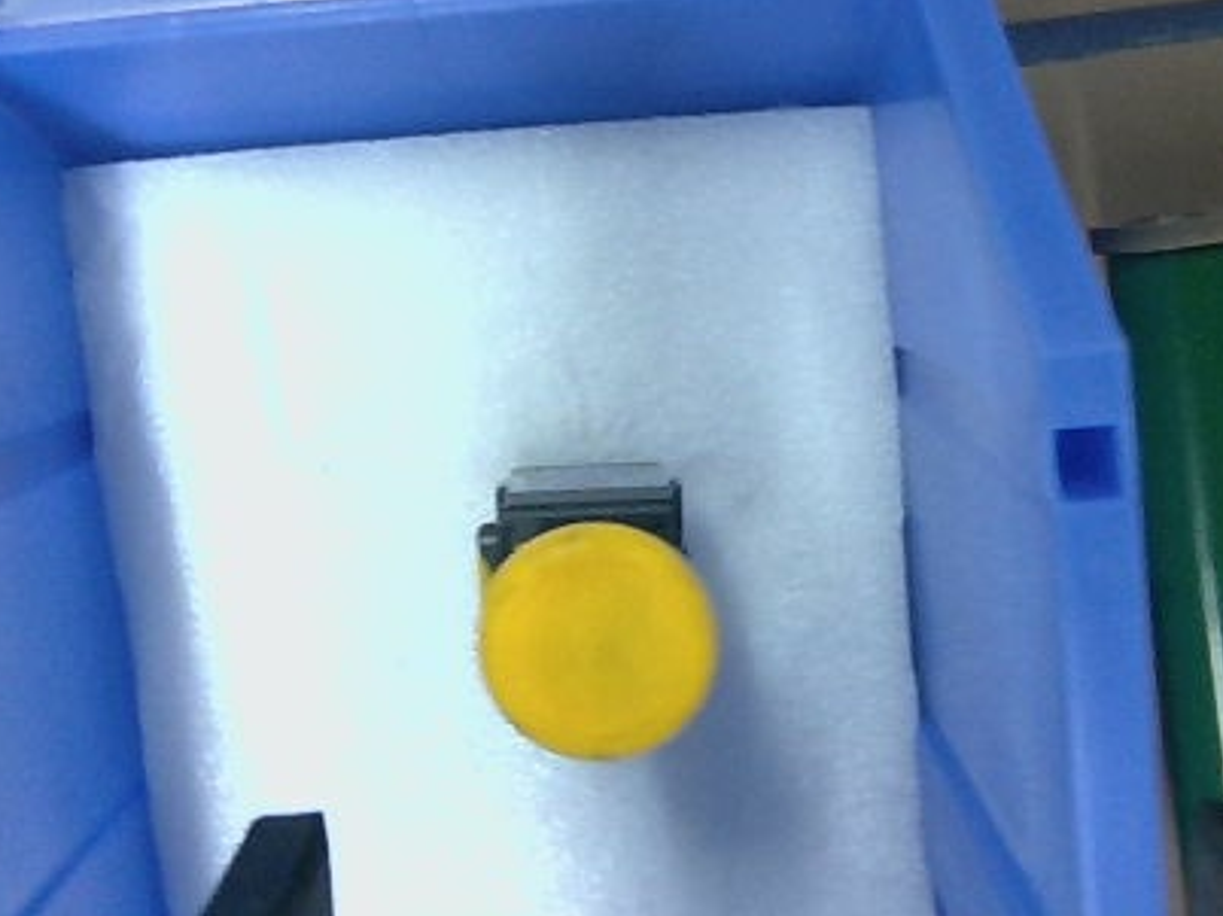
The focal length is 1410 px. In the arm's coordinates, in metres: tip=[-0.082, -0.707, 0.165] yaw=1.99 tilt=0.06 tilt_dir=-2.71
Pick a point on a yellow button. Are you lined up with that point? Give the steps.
Yellow button: at (603, 631)
Where the gripper would land: (723, 680)
Gap right in the image ≈ -0.018 m
Gap up in the image ≈ 0.008 m
Image right, in the arm's axes = (cos(yaw), sin(yaw)) = (cos(1.99), sin(1.99)) = (-0.407, 0.913)
Image up, in the arm's axes = (-sin(yaw), cos(yaw)) = (-0.913, -0.407)
Move = gap right · image right + gap up · image up = -0.018 · (-0.407, 0.913) + 0.008 · (-0.913, -0.407) = (0.000, -0.020) m
New position = tip + move = (-0.082, -0.707) + (0.000, -0.020) = (-0.082, -0.727) m
Length of the move = √(0.000² + (-0.020)²) = 0.02000 m
Lined up (within 0.02 m)? 0.02000 ≥ 0.02, so no
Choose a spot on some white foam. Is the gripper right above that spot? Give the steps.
White foam: at (339, 336)
Where the gripper would land: (723, 680)
Gap right in the image ≈ -0.076 m
Gap up in the image ≈ 0.053 m
Image right, in the arm's axes = (cos(yaw), sin(yaw)) = (cos(1.99), sin(1.99)) = (-0.407, 0.913)
Image up, in the arm's axes = (-sin(yaw), cos(yaw)) = (-0.913, -0.407)
Move = gap right · image right + gap up · image up = -0.076 · (-0.407, 0.913) + 0.053 · (-0.913, -0.407) = (-0.017, -0.091) m
New position = tip + move = (-0.082, -0.707) + (-0.017, -0.091) = (-0.099, -0.798) m
Length of the move = √((-0.017)² + (-0.091)²) = 0.093 m
Lined up (within 0.02 m)? 0.093 ≥ 0.02, so no
